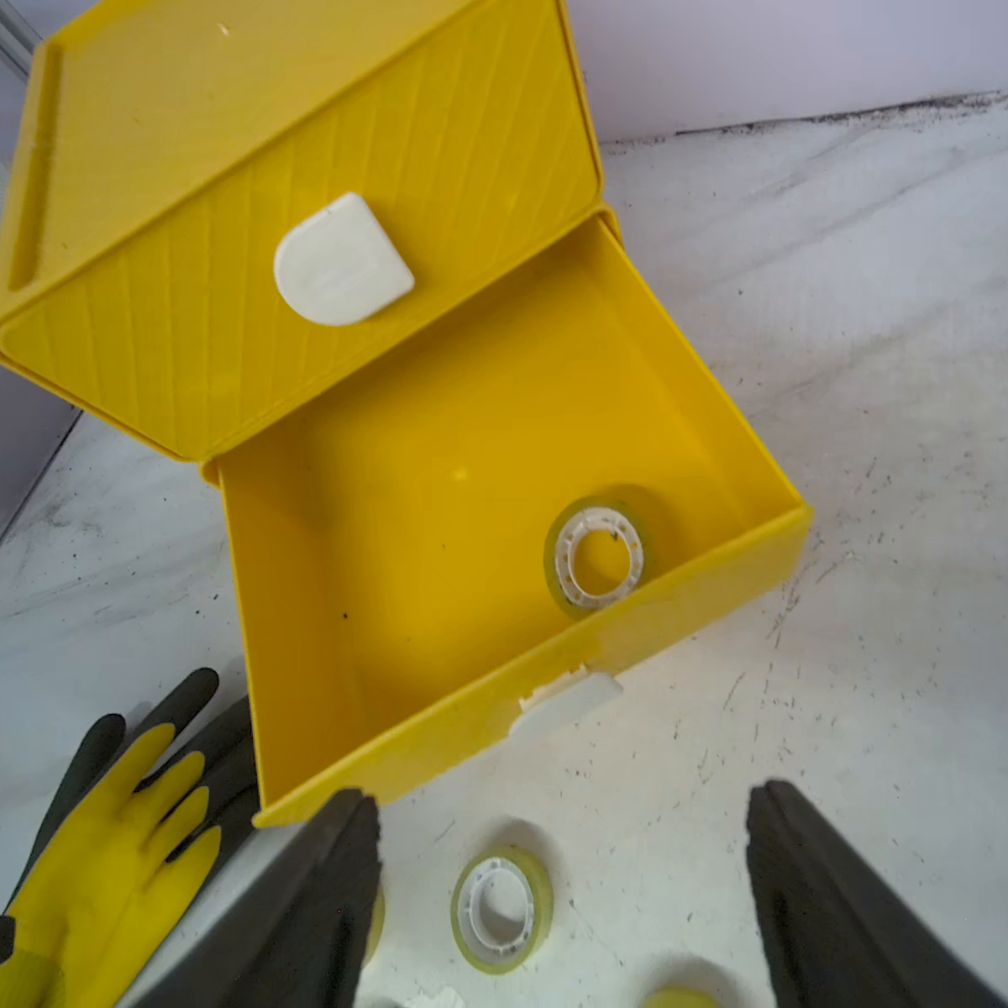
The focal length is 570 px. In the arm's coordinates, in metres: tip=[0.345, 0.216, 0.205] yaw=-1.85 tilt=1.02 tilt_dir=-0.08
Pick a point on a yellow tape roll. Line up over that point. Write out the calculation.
Yellow tape roll: pixel (496, 939)
Going straight down, the gripper lands at: (688, 836)
Error right in the picture ≈ -0.087 m
Error up in the picture ≈ -0.037 m
Picture right, in the arm's axes = (cos(yaw), sin(yaw)) = (cos(-1.85), sin(-1.85)) = (-0.276, -0.961)
Picture up, in the arm's axes = (-sin(yaw), cos(yaw)) = (0.961, -0.276)
Move = error right × picture right + error up × picture up = -0.087 × (-0.276, -0.961) + (-0.037) × (0.961, -0.276) = (-0.012, 0.094) m
Target = tip + move = (0.345, 0.216) + (-0.012, 0.094) = (0.333, 0.310) m
Length of the move = √((-0.012)² + 0.094²) = 0.095 m
Lined up already (within 0.02 m)? 0.095 ≥ 0.02, so no
